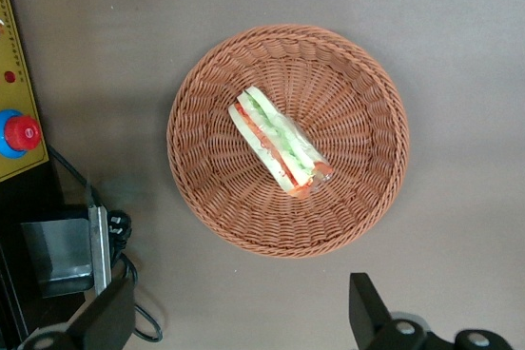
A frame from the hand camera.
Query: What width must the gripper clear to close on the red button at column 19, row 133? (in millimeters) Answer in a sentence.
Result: I'd estimate 41 mm.
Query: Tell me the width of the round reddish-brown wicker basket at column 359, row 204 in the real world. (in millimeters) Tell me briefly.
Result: roughly 293 mm
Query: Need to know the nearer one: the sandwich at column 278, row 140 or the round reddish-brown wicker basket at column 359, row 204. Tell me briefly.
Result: Should be the sandwich.
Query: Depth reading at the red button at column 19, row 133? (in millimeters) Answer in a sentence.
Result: I'd say 429 mm.
